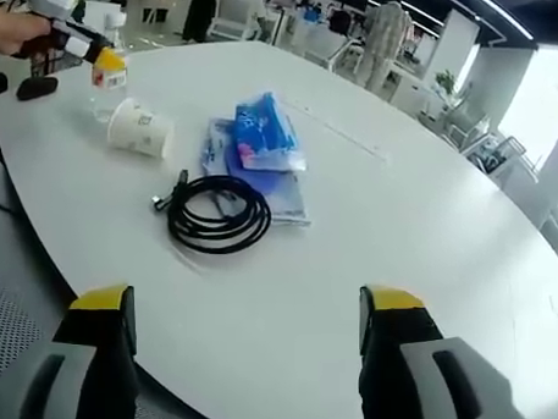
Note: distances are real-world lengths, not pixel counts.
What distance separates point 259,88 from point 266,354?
59.5 centimetres

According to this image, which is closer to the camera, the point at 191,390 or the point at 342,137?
the point at 191,390

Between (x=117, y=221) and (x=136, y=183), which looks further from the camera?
(x=136, y=183)

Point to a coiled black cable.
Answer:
[217, 214]

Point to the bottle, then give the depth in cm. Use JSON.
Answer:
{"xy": [105, 73], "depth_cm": 25.6}

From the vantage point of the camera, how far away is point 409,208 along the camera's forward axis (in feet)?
1.47

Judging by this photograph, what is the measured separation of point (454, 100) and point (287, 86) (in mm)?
3137

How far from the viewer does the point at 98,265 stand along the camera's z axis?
0.20m

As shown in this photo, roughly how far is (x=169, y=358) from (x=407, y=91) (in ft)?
10.71

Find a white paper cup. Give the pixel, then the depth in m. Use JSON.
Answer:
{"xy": [138, 125], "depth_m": 0.273}

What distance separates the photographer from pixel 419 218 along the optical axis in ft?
1.45

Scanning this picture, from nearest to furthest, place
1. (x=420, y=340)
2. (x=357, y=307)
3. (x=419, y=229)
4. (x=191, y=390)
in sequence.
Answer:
(x=420, y=340) → (x=191, y=390) → (x=357, y=307) → (x=419, y=229)

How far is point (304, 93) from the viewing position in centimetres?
68.2

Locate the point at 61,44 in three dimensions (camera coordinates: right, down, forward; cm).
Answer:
(-26.6, -19.9, 18.1)

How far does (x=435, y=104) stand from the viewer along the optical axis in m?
2.53

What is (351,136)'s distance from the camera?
57.8 cm

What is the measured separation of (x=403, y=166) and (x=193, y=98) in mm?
506

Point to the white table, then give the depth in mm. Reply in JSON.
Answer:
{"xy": [401, 244], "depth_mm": 369}

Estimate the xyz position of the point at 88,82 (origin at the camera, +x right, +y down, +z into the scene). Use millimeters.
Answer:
(-405, -265, 389)

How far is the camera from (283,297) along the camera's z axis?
0.25 meters

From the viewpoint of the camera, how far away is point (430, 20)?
3614mm
